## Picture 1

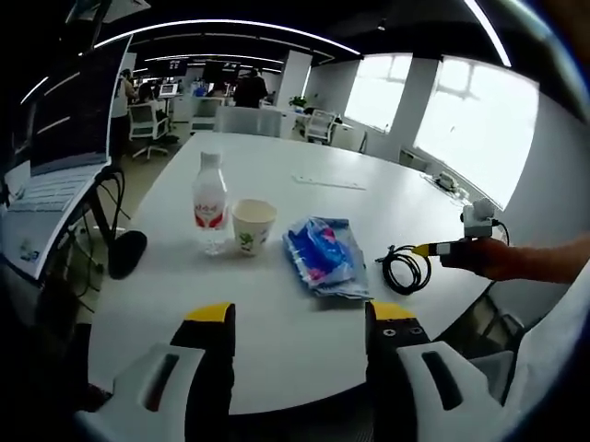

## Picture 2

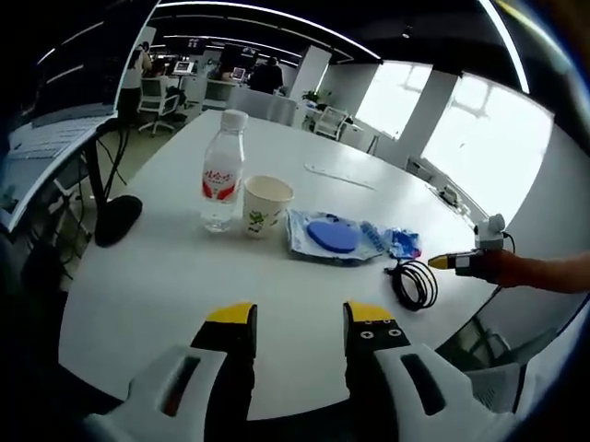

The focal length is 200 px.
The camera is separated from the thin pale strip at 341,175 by 68.5 centimeters.
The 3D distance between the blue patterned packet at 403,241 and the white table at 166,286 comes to 49.9 centimeters.
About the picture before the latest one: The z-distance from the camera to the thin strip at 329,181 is 70.5 centimeters.
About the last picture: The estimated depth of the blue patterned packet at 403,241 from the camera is 44.7 centimeters.
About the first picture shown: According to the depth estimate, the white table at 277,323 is 24.2 centimeters from the camera.
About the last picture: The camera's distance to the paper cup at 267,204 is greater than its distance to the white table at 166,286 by 7.3 centimeters.
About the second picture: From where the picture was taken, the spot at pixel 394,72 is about 302.8 centimeters away.
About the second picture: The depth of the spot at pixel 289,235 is 30.7 centimeters.
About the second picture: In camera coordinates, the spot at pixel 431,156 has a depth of 244.2 centimeters.
